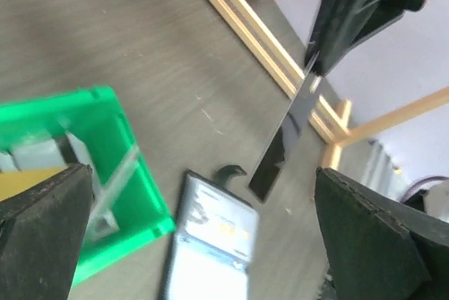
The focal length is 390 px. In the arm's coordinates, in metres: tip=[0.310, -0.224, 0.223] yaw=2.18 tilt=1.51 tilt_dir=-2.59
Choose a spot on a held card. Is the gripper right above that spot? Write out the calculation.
Held card: at (286, 136)
Going straight down, the gripper lands at: (27, 277)
Error right in the image ~ 0.056 m
Error up in the image ~ 0.040 m
Image right, in the arm's axes = (cos(yaw), sin(yaw)) = (cos(2.18), sin(2.18)) = (-0.572, 0.820)
Image up, in the arm's axes = (-sin(yaw), cos(yaw)) = (-0.820, -0.572)
Move = error right * image right + error up * image up = 0.056 * (-0.572, 0.820) + 0.040 * (-0.820, -0.572) = (-0.065, 0.023) m
New position = tip + move = (0.310, -0.224) + (-0.065, 0.023) = (0.245, -0.201) m
Distance to move = sqrt((-0.065)**2 + 0.023**2) = 0.069 m
Lined up (within 0.02 m)? 0.069 >= 0.02, so no
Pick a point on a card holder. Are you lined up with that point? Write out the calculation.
Card holder: at (211, 253)
Going straight down, the gripper lands at: (27, 277)
Error right in the image ~ 0.167 m
Error up in the image ~ 0.048 m
Image right, in the arm's axes = (cos(yaw), sin(yaw)) = (cos(2.18), sin(2.18)) = (-0.572, 0.820)
Image up, in the arm's axes = (-sin(yaw), cos(yaw)) = (-0.820, -0.572)
Move = error right * image right + error up * image up = 0.167 * (-0.572, 0.820) + 0.048 * (-0.820, -0.572) = (-0.135, 0.109) m
New position = tip + move = (0.310, -0.224) + (-0.135, 0.109) = (0.175, -0.115) m
Distance to move = sqrt((-0.135)**2 + 0.109**2) = 0.174 m
Lined up (within 0.02 m)? 0.174 >= 0.02, so no
